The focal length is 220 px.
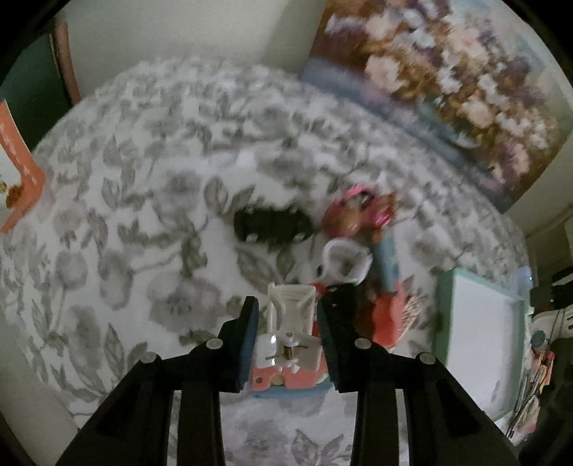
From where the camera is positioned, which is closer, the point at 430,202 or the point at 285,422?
the point at 285,422

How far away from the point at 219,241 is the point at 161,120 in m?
0.239

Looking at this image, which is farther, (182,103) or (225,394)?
(182,103)

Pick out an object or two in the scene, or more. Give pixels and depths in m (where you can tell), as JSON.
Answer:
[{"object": "white plastic clip", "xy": [291, 328]}, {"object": "white watch band", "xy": [343, 263]}, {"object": "black toy car", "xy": [270, 225], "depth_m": 0.198}, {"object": "orange box", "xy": [18, 179]}, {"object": "pink-and-blue foam block", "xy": [286, 385], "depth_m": 0.152}, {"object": "pink doll", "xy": [358, 212], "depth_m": 0.208}]

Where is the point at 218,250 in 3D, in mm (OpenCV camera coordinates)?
(-65, 4, 206)

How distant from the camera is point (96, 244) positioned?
0.179 metres

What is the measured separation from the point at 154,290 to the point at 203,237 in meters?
0.072

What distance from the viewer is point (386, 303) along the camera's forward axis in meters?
0.183

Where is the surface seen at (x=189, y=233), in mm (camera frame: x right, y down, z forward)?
(-97, -13, 207)

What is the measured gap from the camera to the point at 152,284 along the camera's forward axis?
18.0cm

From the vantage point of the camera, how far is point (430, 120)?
316mm

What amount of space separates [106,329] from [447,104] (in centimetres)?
61.9

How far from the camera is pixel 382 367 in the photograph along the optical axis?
0.210ft

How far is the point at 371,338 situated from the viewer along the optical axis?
17.1 centimetres

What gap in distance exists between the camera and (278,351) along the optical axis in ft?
0.379

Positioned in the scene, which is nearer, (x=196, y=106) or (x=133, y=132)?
(x=133, y=132)

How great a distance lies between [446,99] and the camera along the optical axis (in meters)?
0.265

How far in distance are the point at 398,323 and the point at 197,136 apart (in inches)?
12.84
